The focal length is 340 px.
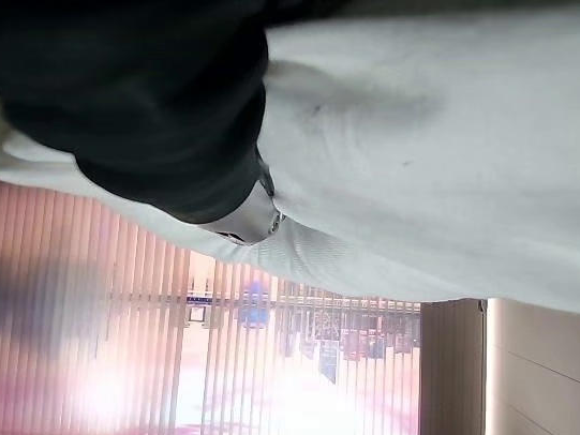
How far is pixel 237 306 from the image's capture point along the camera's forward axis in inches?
70.78

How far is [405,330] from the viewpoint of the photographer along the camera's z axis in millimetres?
1723

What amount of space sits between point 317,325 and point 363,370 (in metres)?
0.32

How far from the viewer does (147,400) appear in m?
1.66

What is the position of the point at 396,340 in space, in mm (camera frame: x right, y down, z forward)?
(550, 638, 1709)

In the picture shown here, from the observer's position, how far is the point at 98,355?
1740 mm

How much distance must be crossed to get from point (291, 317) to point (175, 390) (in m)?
0.70

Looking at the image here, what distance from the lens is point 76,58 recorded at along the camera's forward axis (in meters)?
0.12

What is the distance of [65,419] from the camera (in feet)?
5.36

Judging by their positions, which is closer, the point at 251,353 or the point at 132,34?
the point at 132,34

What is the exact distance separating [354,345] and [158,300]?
109.3 cm

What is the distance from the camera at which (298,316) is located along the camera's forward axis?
5.801 feet

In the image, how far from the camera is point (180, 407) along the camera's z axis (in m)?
1.65

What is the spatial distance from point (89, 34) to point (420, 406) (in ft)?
6.18

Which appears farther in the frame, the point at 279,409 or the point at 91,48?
the point at 279,409

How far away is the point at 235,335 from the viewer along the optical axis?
1745mm

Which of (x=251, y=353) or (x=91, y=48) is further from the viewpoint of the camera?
(x=251, y=353)

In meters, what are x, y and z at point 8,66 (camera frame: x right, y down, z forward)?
(-0.100, -0.053, 0.121)

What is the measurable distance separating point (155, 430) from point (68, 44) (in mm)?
1970

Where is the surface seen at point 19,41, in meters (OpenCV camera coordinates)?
(-0.089, -0.058, 0.113)
